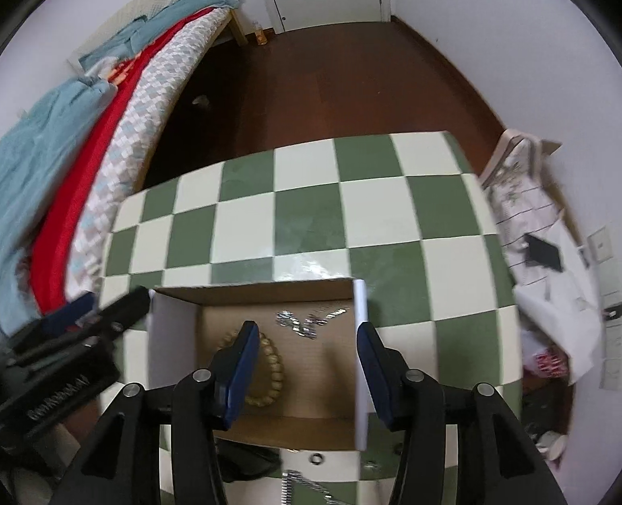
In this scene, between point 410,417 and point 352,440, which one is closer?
point 410,417

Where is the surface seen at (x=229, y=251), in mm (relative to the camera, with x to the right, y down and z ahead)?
(-92, -1, 269)

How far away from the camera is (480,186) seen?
0.795ft

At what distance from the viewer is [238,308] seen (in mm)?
243

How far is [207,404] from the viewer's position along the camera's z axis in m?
0.058

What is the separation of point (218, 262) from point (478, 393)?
0.266 m

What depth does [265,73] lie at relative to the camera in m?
1.148

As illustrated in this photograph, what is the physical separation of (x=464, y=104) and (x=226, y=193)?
3.913 feet

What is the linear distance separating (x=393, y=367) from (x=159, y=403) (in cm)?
7.6

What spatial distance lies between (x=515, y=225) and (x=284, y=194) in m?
0.539

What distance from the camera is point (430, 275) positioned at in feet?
0.730

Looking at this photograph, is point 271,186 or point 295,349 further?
point 271,186

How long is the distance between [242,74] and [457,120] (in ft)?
4.032

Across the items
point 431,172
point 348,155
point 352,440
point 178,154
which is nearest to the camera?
point 352,440

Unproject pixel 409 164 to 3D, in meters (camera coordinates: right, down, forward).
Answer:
(0.117, -0.105, 0.267)

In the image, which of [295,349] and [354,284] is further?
[295,349]

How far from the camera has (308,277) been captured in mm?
243

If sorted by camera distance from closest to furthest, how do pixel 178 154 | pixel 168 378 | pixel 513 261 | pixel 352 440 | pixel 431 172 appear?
1. pixel 352 440
2. pixel 168 378
3. pixel 431 172
4. pixel 513 261
5. pixel 178 154

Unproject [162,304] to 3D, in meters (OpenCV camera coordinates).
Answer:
(-0.137, 0.046, 0.197)

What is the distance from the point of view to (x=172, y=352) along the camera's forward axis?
198 mm

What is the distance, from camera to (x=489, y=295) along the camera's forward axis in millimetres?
203

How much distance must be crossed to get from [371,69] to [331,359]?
136.4 cm

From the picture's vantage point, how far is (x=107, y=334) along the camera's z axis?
3.56 inches
